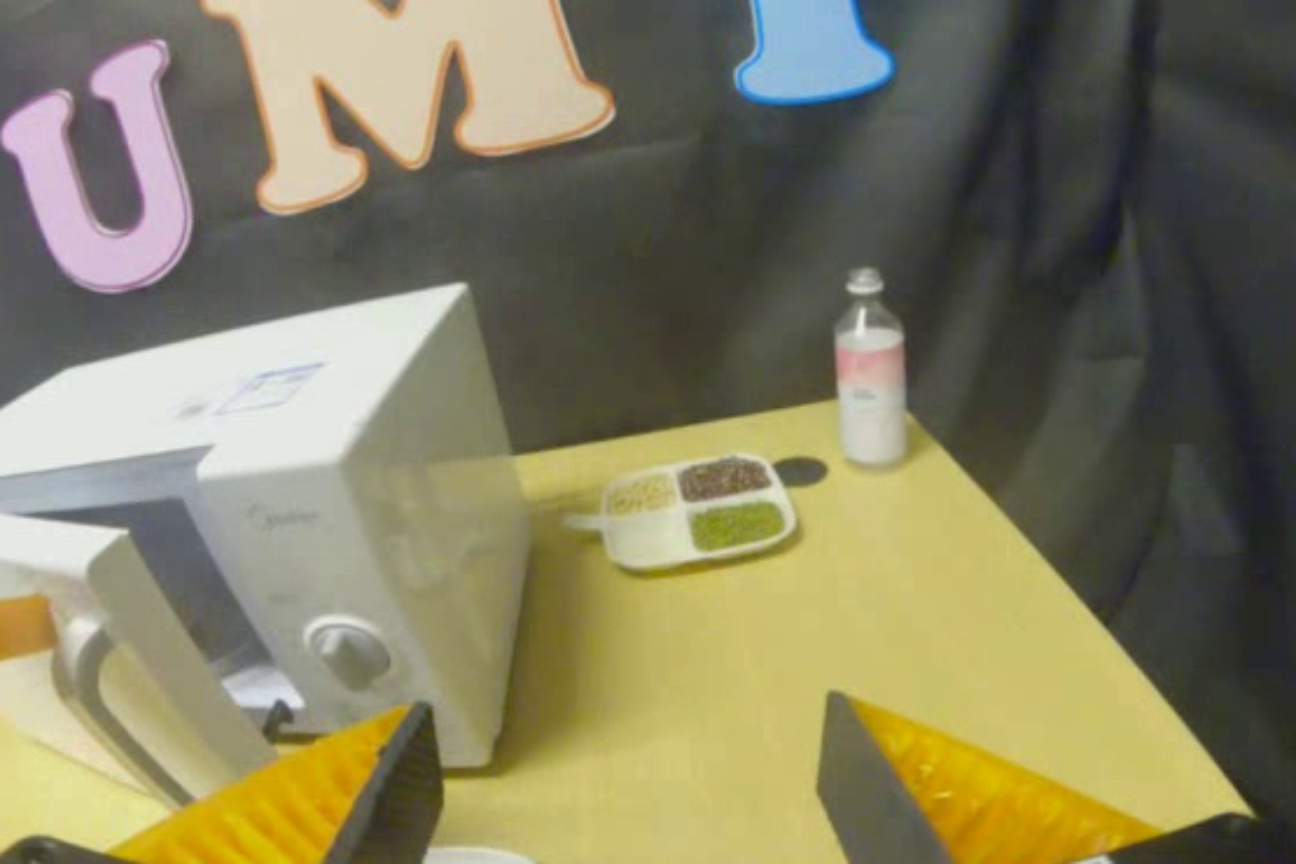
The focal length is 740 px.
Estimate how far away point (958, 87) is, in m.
0.63
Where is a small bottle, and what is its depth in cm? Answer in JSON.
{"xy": [869, 370], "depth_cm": 60.2}
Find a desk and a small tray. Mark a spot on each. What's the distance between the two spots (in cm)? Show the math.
Desk: at (732, 645), depth: about 48.1 cm
Small tray: at (690, 514), depth: about 63.2 cm
Offset across the image: about 8.1 cm
Depth offset = 63.2 - 48.1 = 15.1 cm
Straight-line distance = sqrt(offset across the image^2 + depth offset^2) = sqrt(8.1^2 + 15.1^2) = 17.1 cm
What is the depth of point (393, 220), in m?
0.70
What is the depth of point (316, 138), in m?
0.66
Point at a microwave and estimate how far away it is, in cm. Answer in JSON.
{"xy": [288, 479], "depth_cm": 30.7}
